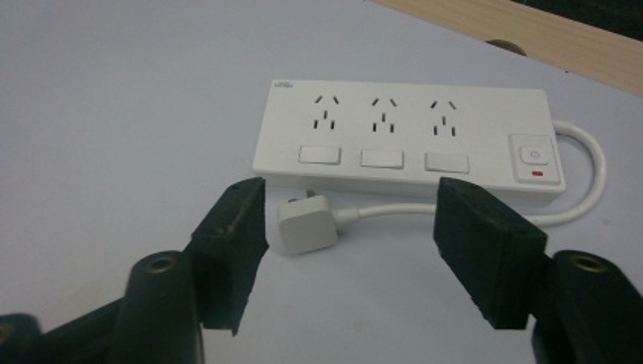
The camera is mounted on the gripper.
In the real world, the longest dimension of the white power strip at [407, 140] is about 210 mm.
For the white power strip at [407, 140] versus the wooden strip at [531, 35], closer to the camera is the white power strip.
